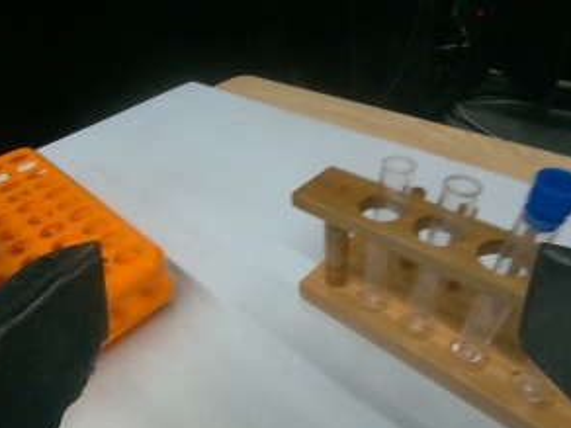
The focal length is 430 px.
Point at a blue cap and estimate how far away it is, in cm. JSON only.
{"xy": [558, 188], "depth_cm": 14.6}
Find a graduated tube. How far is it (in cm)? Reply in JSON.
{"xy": [397, 169], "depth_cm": 19.1}
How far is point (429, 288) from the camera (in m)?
0.211
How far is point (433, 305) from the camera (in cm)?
22.1
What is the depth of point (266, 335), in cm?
26.3
